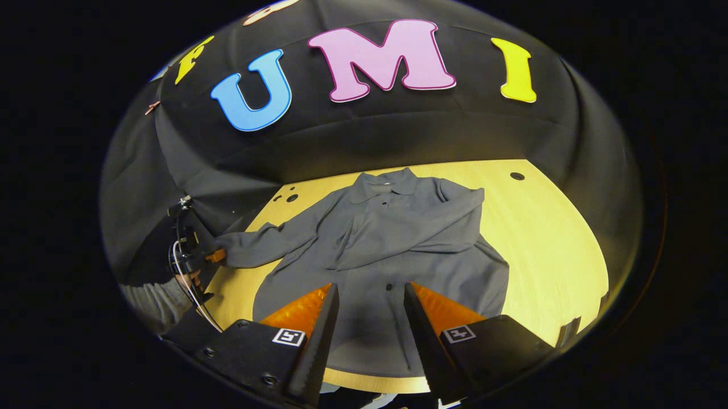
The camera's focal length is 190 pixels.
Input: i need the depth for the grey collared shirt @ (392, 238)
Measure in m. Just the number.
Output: 0.389
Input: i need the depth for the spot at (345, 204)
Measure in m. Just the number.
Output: 0.580
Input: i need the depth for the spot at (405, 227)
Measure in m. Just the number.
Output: 0.401
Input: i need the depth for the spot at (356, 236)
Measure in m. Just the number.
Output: 0.433
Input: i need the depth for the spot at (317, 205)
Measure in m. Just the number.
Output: 0.589
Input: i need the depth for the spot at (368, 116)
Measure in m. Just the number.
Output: 0.497
